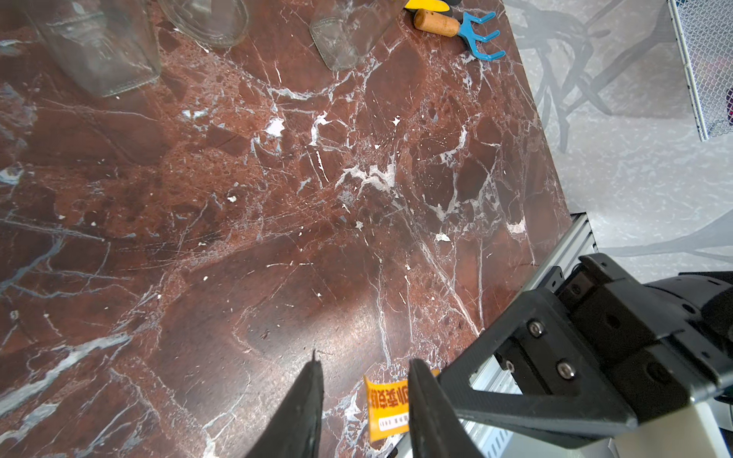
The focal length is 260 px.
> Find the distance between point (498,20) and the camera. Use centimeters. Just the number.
51.0
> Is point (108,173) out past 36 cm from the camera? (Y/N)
N
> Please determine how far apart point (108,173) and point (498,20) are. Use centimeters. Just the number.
65.5
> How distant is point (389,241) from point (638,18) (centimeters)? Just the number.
60.5
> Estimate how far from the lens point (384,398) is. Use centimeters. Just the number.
11.7
